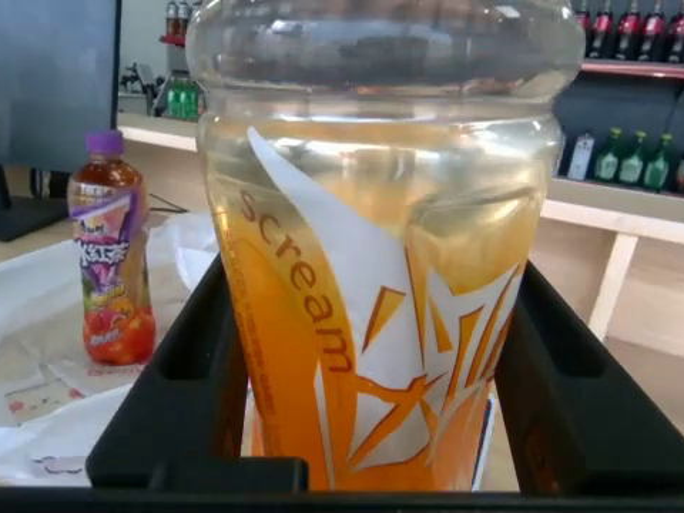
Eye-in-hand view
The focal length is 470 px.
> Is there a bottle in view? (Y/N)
Y
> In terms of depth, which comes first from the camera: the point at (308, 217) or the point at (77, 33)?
the point at (308, 217)
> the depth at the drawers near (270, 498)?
not in the image
